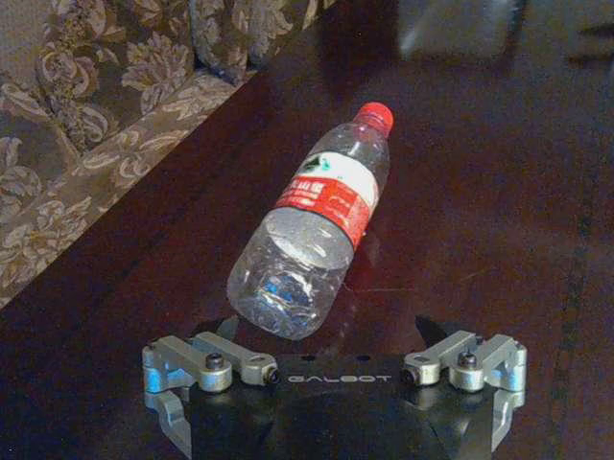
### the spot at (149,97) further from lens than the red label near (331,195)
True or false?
True

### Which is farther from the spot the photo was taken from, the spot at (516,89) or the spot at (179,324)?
The spot at (516,89)

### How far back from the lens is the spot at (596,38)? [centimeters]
Around 43.6 cm

